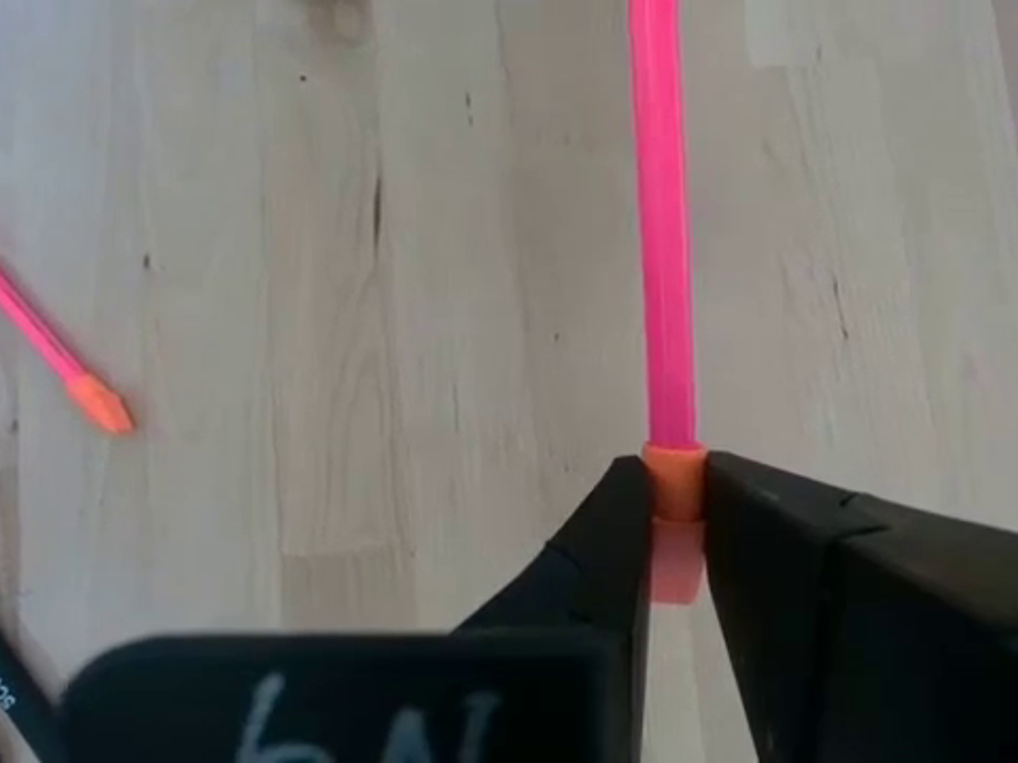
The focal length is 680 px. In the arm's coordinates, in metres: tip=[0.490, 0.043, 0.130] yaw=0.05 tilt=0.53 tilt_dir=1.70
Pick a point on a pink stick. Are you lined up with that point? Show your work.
Pink stick: pixel (662, 393)
Going straight down, the gripper lands at: (658, 490)
Offset right in the picture ≈ -0.002 m
Offset up in the picture ≈ 0.014 m
Picture right, in the arm's axes = (cos(yaw), sin(yaw)) = (cos(0.05), sin(0.05)) = (0.999, 0.050)
Picture up, in the arm's axes = (-sin(yaw), cos(yaw)) = (-0.050, 0.999)
Move = offset right · picture right + offset up · picture up = -0.002 · (0.999, 0.050) + 0.014 · (-0.050, 0.999) = (-0.003, 0.014) m
Goal = tip + move = (0.490, 0.043) + (-0.003, 0.014) = (0.487, 0.057) m
Distance to move = √((-0.003)² + 0.014²) = 0.014 m
Lined up (within 0.02 m)? 0.014 < 0.02, so yes
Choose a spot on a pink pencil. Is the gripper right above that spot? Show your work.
Pink pencil: pixel (102, 403)
Going straight down, the gripper lands at: (658, 490)
Offset right in the picture ≈ -0.198 m
Offset up in the picture ≈ 0.030 m
Picture right, in the arm's axes = (cos(yaw), sin(yaw)) = (cos(0.05), sin(0.05)) = (0.999, 0.050)
Picture up, in the arm's axes = (-sin(yaw), cos(yaw)) = (-0.050, 0.999)
Move = offset right · picture right + offset up · picture up = -0.198 · (0.999, 0.050) + 0.030 · (-0.050, 0.999) = (-0.199, 0.020) m
Goal = tip + move = (0.490, 0.043) + (-0.199, 0.020) = (0.291, 0.063) m
Distance to move = √((-0.199)² + 0.020²) = 0.200 m
Lined up (within 0.02 m)? 0.200 ≥ 0.02, so no
